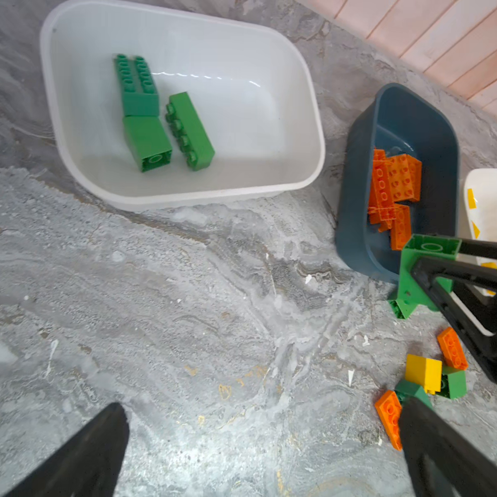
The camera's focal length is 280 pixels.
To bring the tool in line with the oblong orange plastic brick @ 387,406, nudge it right.
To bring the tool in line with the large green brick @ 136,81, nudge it left.
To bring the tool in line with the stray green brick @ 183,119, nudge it left.
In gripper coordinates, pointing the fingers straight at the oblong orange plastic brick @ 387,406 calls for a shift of 0.168 m right and 0.240 m down.
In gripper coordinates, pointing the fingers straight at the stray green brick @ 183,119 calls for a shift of 0.074 m left and 0.077 m up.
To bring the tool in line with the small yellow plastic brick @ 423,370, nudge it right.
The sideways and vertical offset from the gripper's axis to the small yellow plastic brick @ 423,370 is 0.223 m right and 0.209 m down.
